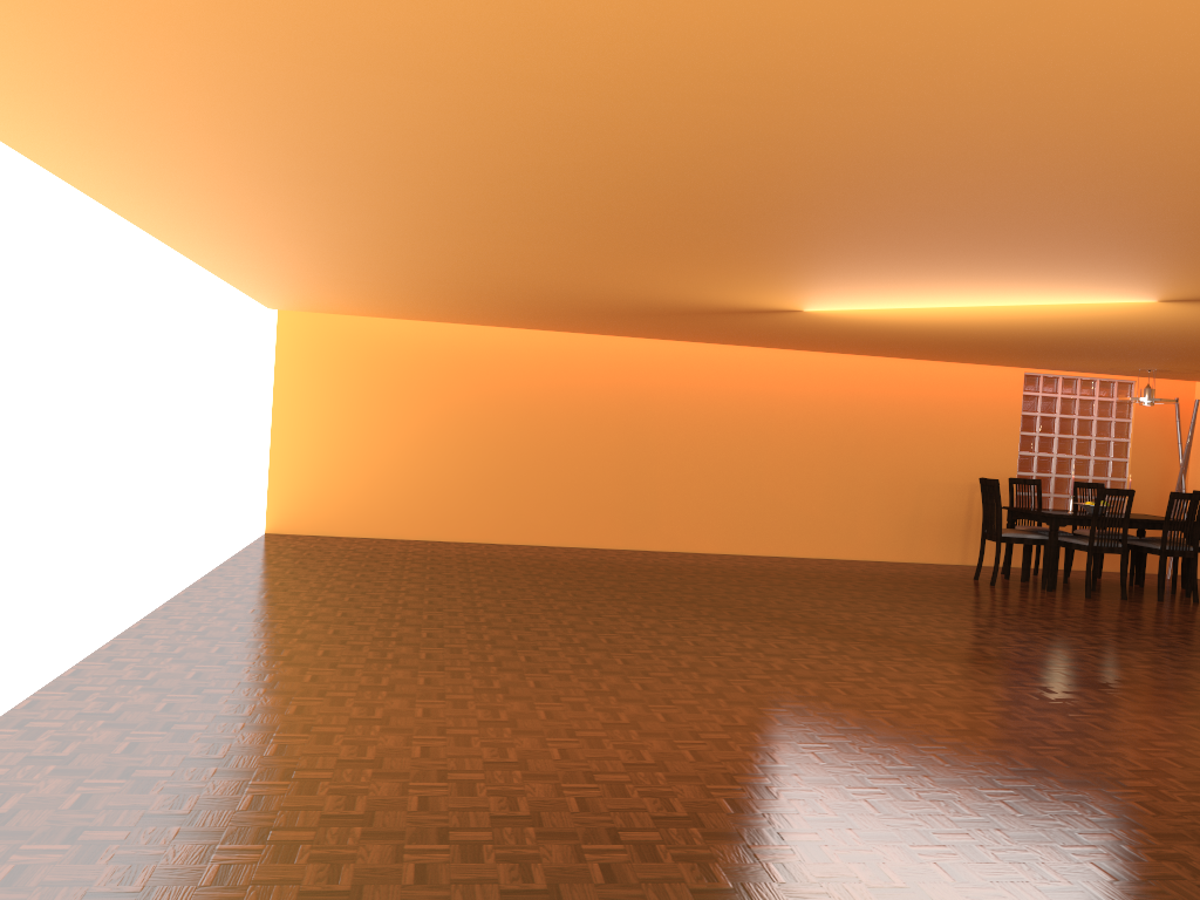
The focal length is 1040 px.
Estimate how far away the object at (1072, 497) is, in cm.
792.9
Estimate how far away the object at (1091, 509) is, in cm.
805.3
